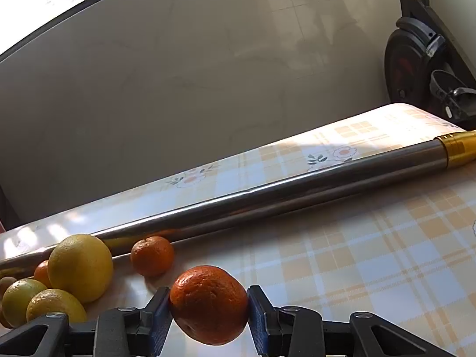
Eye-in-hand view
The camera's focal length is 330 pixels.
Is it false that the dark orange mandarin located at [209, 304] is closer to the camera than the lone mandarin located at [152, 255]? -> no
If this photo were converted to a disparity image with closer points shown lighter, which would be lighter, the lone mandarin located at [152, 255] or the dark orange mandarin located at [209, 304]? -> the dark orange mandarin
